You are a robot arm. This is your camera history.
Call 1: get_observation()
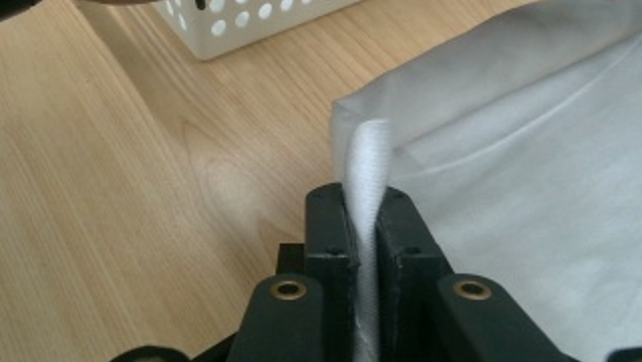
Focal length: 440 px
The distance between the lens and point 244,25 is 24.8 cm.
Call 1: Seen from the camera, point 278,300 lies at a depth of 6.7 cm.
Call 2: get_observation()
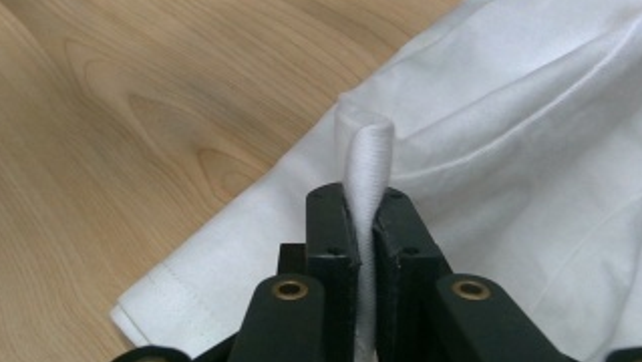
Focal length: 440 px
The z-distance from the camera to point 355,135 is 9.8 cm.
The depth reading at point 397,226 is 8.6 cm.
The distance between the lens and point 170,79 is 23.4 cm.
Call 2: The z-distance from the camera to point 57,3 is 27.7 cm.
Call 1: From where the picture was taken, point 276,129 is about 23.4 cm away.
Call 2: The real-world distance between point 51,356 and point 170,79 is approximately 14.3 cm.
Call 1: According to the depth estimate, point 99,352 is 16.6 cm from the camera.
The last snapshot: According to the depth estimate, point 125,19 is 26.5 cm from the camera.
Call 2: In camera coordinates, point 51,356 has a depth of 15.7 cm.
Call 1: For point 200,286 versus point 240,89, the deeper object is point 240,89.
